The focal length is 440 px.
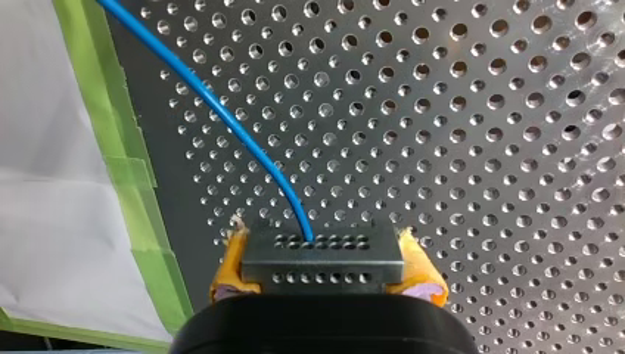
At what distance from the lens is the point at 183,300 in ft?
1.38

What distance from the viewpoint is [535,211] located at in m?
0.28

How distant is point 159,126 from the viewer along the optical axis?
32.5 cm

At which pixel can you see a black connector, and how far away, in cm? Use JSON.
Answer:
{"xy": [322, 258], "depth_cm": 11.2}

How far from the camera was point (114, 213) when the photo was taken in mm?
388

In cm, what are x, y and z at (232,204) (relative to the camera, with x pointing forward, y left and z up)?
(34.4, 6.4, -1.2)

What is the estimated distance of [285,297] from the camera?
8.4cm

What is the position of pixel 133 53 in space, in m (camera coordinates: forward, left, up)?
(0.301, 0.122, 0.092)

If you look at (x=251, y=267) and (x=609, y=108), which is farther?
(x=609, y=108)

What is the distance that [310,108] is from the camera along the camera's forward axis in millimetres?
285

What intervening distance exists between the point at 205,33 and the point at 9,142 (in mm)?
236

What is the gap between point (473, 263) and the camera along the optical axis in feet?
1.02

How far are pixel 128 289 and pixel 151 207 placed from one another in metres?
0.12

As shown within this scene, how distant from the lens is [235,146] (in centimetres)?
31.6

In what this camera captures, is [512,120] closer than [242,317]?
No

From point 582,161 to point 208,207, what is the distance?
25.9 centimetres

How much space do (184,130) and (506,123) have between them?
21.7 cm

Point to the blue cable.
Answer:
(223, 111)

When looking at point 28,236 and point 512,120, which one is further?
point 28,236
